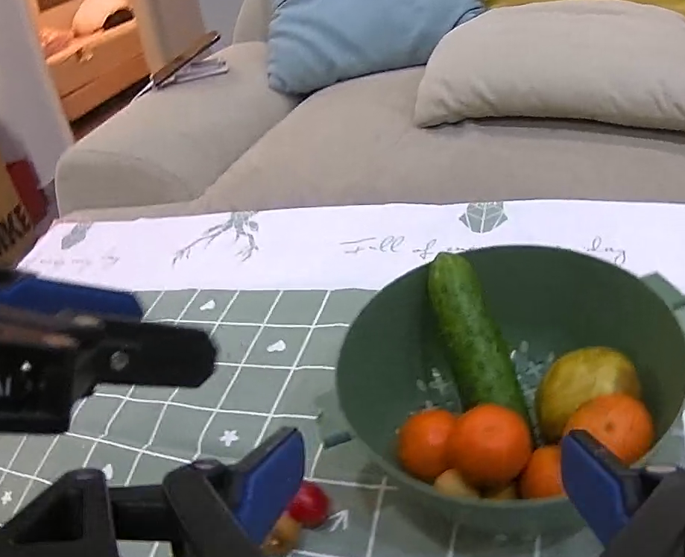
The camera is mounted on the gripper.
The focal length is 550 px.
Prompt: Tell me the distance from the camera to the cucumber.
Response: That's 31.9 centimeters.

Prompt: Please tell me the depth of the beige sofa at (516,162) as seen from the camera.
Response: Close to 62.3 centimeters.

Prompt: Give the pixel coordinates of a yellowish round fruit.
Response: (586,382)

